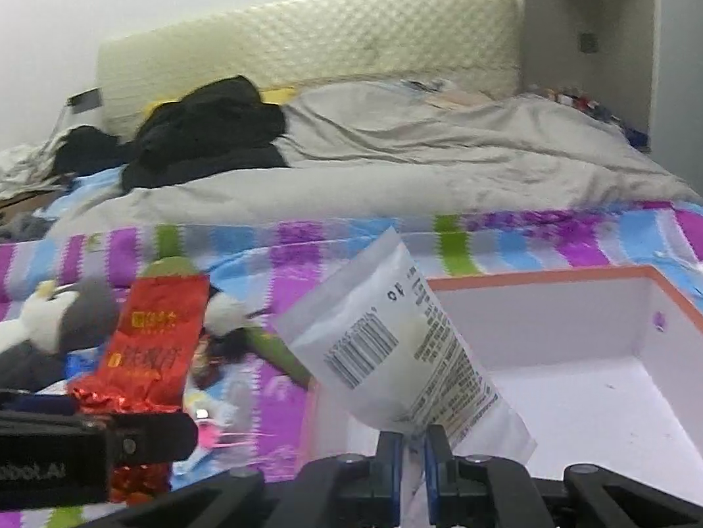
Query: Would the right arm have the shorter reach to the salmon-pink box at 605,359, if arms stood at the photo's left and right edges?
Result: yes
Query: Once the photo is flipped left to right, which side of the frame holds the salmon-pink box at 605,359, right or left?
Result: left
